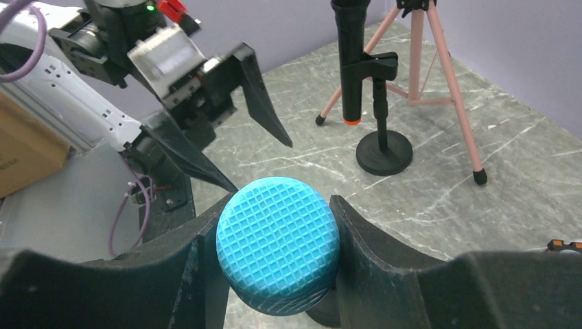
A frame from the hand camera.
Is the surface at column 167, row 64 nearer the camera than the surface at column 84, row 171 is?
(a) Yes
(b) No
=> a
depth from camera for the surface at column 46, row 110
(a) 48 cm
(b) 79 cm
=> b
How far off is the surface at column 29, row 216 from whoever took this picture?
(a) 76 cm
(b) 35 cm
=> a
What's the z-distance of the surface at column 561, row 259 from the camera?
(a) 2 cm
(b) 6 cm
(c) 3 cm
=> c
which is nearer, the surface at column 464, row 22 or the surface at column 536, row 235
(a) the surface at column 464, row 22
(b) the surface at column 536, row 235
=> b
